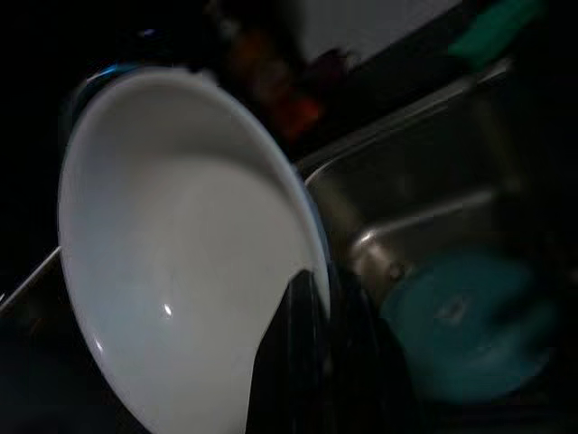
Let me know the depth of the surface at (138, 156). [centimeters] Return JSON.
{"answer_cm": 14.8}
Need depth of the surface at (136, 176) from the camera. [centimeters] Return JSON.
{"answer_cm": 15.5}
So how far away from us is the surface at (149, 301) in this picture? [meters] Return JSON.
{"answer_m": 0.169}
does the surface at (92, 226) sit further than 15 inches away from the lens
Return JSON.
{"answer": false}
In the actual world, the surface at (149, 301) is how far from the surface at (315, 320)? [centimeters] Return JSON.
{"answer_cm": 11.4}
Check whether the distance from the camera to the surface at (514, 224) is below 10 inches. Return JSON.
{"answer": false}
